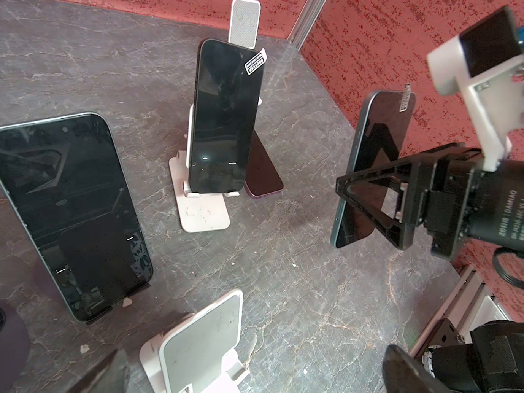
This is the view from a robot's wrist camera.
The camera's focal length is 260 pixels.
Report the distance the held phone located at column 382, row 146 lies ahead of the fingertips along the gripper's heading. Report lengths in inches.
7.0 in
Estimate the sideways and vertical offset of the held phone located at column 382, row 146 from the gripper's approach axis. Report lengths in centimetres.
right 11.8 cm; up 3.3 cm
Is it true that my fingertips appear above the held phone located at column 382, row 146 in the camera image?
no
